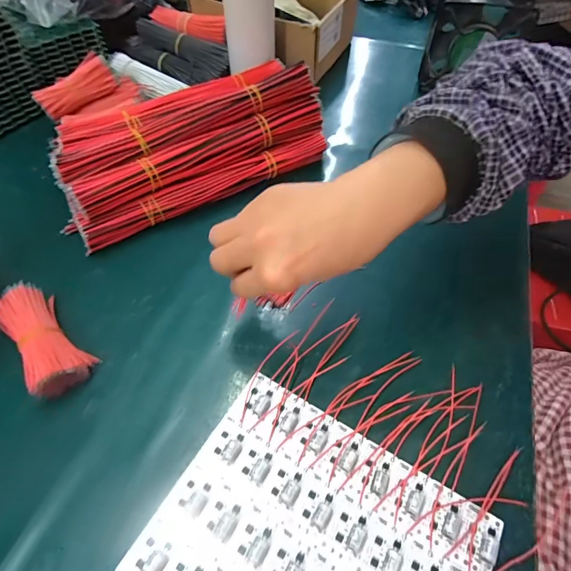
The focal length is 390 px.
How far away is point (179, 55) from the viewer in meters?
0.58

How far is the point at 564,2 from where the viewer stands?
91.0cm

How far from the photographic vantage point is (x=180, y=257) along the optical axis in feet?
1.34

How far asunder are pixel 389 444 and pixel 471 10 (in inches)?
20.84

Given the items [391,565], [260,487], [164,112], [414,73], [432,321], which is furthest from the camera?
[414,73]

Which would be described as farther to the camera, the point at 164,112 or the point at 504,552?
the point at 164,112

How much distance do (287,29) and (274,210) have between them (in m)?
0.42

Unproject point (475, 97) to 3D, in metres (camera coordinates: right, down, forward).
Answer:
(0.131, -0.130, 0.269)

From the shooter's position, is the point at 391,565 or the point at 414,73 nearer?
the point at 391,565

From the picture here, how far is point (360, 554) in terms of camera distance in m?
0.26

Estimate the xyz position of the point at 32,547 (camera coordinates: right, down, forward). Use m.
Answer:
(-0.165, 0.171, 0.260)

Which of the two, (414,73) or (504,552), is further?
(414,73)

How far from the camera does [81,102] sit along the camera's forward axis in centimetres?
49.7

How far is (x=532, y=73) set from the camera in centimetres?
26.8

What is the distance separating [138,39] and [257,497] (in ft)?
2.09

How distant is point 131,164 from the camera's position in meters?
0.39

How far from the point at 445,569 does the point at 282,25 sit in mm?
620

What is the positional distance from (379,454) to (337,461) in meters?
0.03

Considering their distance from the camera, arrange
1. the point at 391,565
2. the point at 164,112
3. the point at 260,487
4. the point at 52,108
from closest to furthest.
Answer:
1. the point at 391,565
2. the point at 260,487
3. the point at 164,112
4. the point at 52,108

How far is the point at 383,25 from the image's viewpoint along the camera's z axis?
0.73 metres

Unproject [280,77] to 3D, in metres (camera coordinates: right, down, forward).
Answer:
(-0.005, -0.234, 0.438)

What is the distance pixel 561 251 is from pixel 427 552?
0.54 m

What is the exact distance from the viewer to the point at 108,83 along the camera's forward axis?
50.3 centimetres
